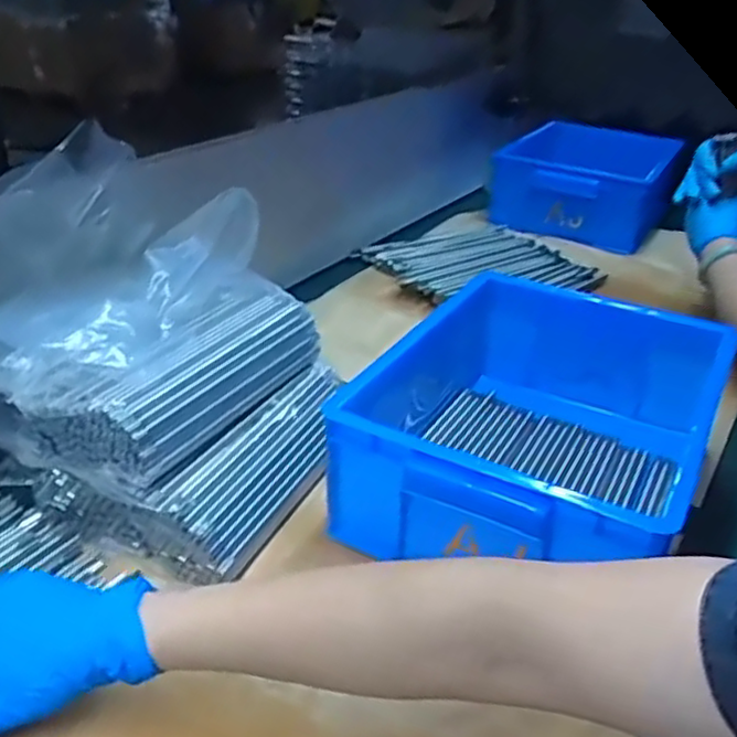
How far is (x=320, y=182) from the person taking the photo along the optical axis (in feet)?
4.642

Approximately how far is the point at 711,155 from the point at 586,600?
733 mm

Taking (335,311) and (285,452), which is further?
(335,311)

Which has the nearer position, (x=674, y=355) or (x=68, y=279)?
(x=68, y=279)

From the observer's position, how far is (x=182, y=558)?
573mm

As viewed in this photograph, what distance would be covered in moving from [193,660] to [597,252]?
1.019m

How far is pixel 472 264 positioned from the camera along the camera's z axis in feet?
3.721

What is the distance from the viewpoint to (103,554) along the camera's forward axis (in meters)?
0.599

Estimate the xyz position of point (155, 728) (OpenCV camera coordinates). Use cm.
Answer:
(-13.2, 22.2, 46.8)

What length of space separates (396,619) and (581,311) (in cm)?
47.4

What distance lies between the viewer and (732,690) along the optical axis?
0.986ft

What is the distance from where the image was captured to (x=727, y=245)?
931 mm

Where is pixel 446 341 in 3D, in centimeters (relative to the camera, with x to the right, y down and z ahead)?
(7.9, -2.7, 76.7)

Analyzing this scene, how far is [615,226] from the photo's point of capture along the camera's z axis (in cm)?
125.7

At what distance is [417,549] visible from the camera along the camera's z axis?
59.0 cm

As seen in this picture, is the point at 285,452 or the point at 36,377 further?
the point at 285,452

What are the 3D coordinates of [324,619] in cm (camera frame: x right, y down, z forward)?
(-2.2, 12.9, 39.2)

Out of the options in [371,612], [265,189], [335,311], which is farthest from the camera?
[265,189]

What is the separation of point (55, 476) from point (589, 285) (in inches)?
30.86

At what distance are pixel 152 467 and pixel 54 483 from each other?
0.104 meters

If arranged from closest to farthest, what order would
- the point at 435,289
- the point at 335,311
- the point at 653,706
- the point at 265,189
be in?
1. the point at 653,706
2. the point at 335,311
3. the point at 435,289
4. the point at 265,189

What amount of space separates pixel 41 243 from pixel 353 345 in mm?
380

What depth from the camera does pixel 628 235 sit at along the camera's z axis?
1260 millimetres
